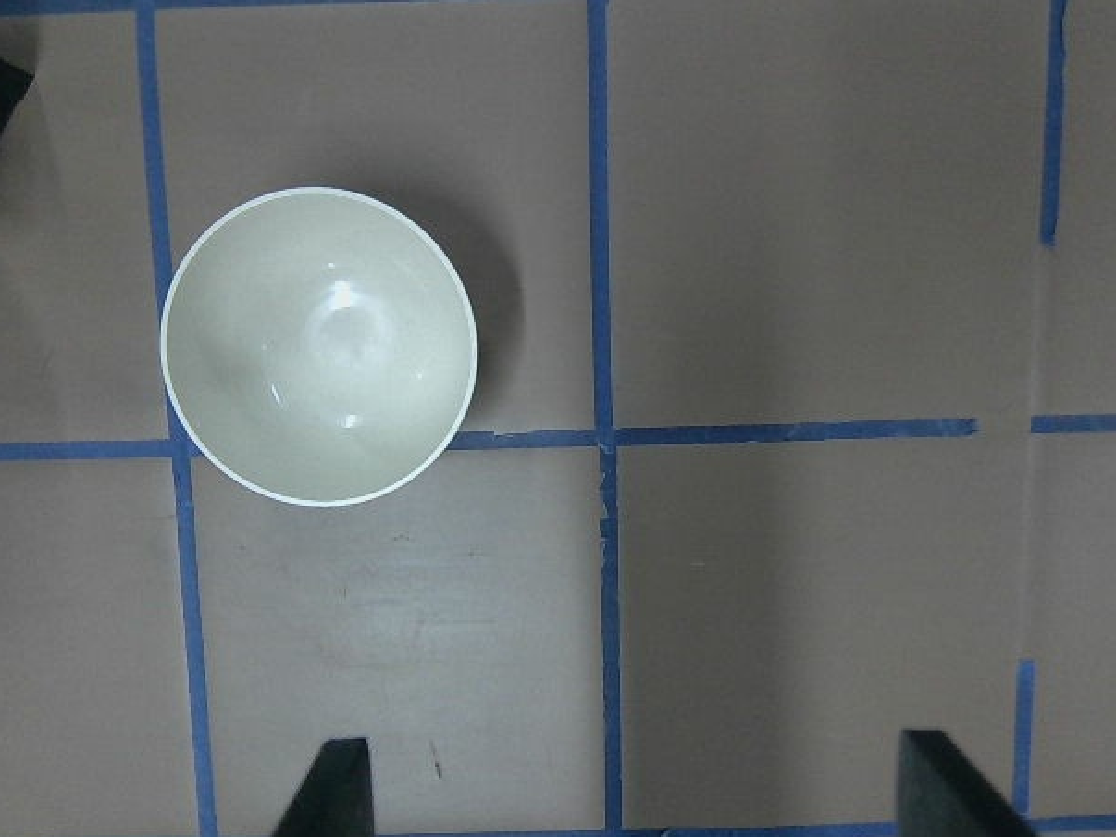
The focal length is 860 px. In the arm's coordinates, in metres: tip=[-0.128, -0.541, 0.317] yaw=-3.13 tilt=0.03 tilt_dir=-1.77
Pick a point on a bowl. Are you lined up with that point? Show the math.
Bowl: pixel (321, 358)
Spot straight below the gripper: (585, 499)
Gap right in the image ≈ -0.145 m
Gap up in the image ≈ 0.083 m
Image right, in the arm's axes = (cos(yaw), sin(yaw)) = (cos(-3.13), sin(-3.13)) = (-1.000, -0.012)
Image up, in the arm's axes = (-sin(yaw), cos(yaw)) = (0.012, -1.000)
Move = gap right × image right + gap up × image up = -0.145 × (-1.000, -0.012) + 0.083 × (0.012, -1.000) = (0.146, -0.081) m
Goal = tip + move = (-0.128, -0.541) + (0.146, -0.081) = (0.018, -0.622) m
Length of the move = √(0.146² + (-0.081)²) = 0.167 m
Lined up (within 0.02 m)? 0.167 ≥ 0.02, so no
